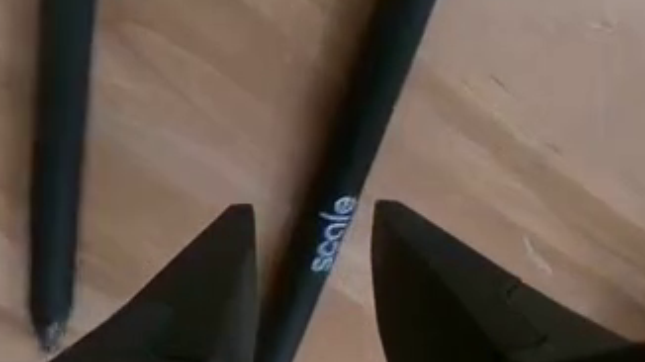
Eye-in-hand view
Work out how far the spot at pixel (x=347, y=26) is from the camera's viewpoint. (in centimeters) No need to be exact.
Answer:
The spot at pixel (x=347, y=26) sits about 12 cm away.
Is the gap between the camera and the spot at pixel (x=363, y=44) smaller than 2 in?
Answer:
No
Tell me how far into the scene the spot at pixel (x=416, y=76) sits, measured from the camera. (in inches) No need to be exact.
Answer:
It's 5 in away.
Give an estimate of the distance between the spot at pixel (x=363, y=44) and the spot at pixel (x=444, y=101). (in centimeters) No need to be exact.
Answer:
Just about 2 cm.
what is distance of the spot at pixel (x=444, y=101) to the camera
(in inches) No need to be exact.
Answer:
I'd say 5 in.
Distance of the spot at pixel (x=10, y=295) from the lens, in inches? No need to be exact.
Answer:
Approximately 5 in.
